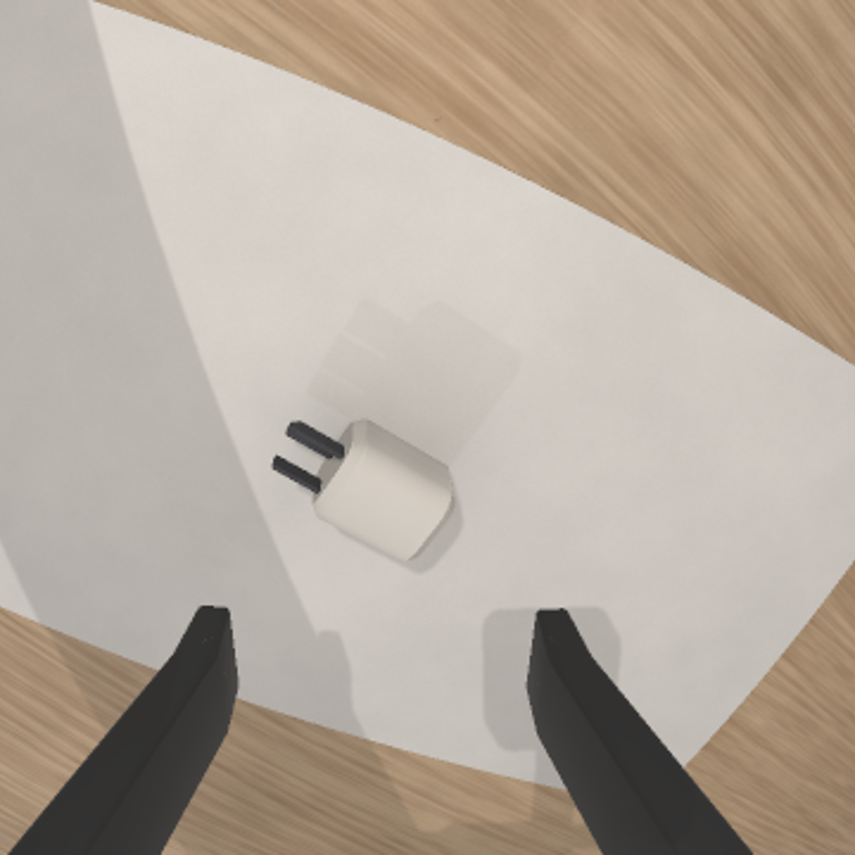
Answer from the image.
> From what the wrist cam shows, up or down to be dead-on the charger?
up
